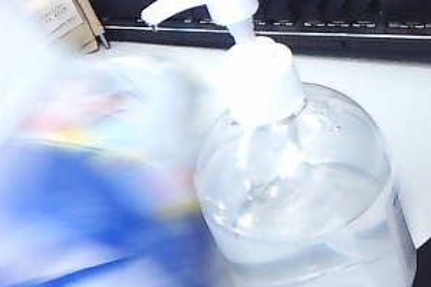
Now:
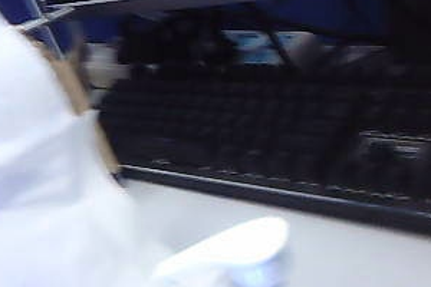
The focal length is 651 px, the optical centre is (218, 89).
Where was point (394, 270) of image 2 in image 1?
[362, 90]
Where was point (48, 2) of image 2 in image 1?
out of view
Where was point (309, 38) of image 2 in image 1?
out of view
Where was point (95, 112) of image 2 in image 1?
out of view
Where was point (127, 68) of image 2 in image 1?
out of view
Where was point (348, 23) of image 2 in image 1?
out of view
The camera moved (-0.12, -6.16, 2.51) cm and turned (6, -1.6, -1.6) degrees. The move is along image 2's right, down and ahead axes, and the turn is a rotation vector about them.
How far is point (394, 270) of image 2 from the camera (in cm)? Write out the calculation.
Match in image 1: (362, 90)
Lens distortion: small
With the camera's turn undone = (362, 90) rotated by (-6, 1.6, 1.6) degrees = (381, 163)
Shift in y = 163 − 270 = -107 px
Pixels from centre = 163 − 89 = 74 px
Depth = (focal length × move down − pixels from centre × move ahead) ÷ shift = (651 × (-6.16) − 74 × 2.51) ÷ (-107) = (-4010.16 − 185.74) ÷ (-107) = -4195.9 ÷ (-107) = 39.2 cm
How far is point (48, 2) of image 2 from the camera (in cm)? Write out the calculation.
Match in image 1: out of view, so can't triangulate
Estimated depth ≈ 58.6 cm
